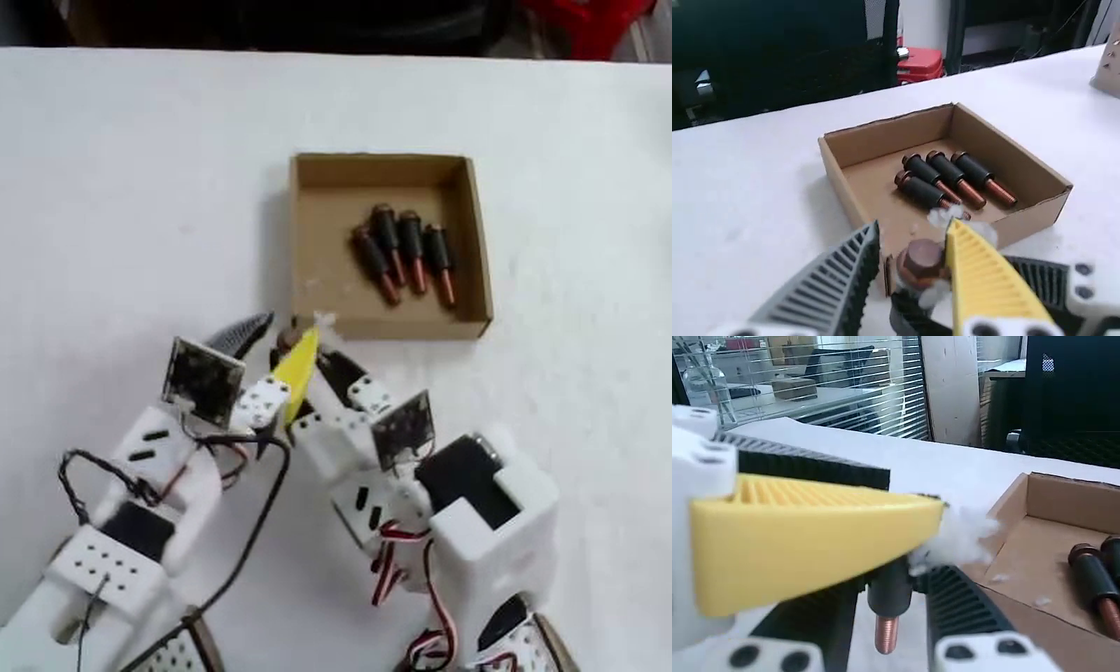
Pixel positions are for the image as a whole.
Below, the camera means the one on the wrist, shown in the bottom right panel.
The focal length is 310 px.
Estimate the camera's range to the spot at [1100, 349]. No need to be exact. Don't use digits.
Fifty-seven centimetres.
Estimate the camera's range to the spot at [1057, 590]. No need to be exact. Don't use digits.
Twenty-one centimetres.
Estimate the camera's range to the black sleeve at [891, 593]. No need to be exact. Don't use digits.
Twelve centimetres.
Estimate the camera's range to the spot at [934, 597]. No need to be exact. Don't use digits.
Ten centimetres.
Estimate the camera's range to the spot at [1097, 654]. No need to be exact. Don't use digits.
Fifteen centimetres.
Estimate the camera's range to the spot at [1011, 582]. No need to be exact. Don't use digits.
Twenty-one centimetres.
For this image, is the spot at [1105, 528] less than 20 centimetres away from the camera?
No.
From the camera, how far is the spot at [920, 660]? No need to be exact. Don't use digits.
Seventeen centimetres.
